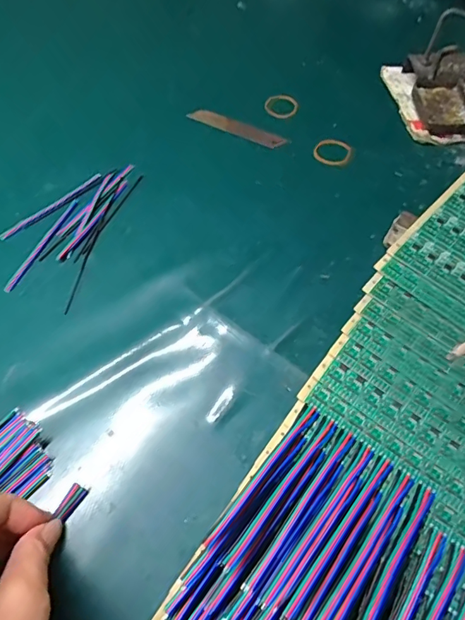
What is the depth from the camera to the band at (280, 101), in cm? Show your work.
Edges: (263, 107), (298, 107)
Actual span parallel to the image plane: about 3.5 cm
Span in pixels = 298 - 263 = 35 px
Focal length: about 460 px
Depth = focal length * actual span / span in pixels = 460 * 3.5 / 35 = 46.0 cm
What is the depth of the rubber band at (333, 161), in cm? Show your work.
Edges: (312, 152), (353, 152)
Actual span parallel to the image plane: about 3.7 cm
Span in pixels = 353 - 312 = 41 px
Depth = focal length * actual span / span in pixels = 460 * 3.7 / 41 = 41.5 cm
